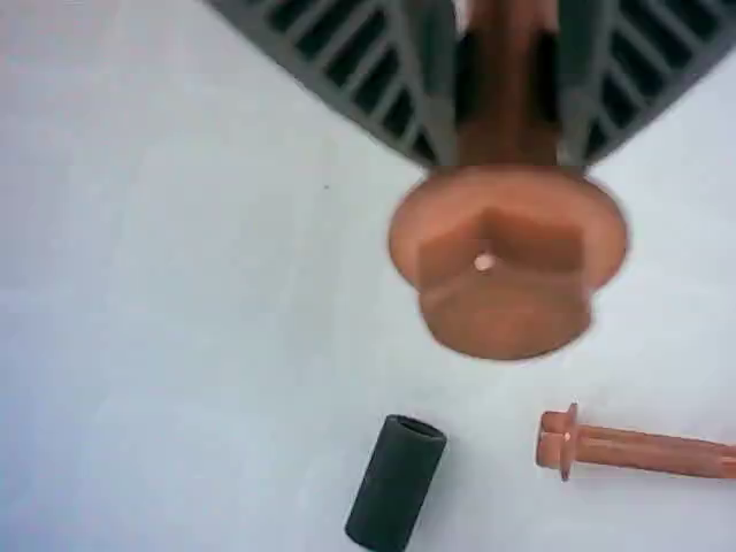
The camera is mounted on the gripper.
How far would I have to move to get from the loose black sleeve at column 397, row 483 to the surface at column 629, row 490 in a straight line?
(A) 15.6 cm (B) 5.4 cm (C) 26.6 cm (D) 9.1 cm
A
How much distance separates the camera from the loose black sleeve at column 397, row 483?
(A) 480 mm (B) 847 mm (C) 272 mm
C
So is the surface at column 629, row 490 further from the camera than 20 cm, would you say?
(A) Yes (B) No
A
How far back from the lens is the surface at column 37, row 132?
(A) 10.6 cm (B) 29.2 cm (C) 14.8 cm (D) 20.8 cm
B
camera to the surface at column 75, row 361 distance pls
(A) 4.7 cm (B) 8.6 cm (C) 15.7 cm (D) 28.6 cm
D
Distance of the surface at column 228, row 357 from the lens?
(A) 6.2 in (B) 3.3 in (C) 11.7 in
C
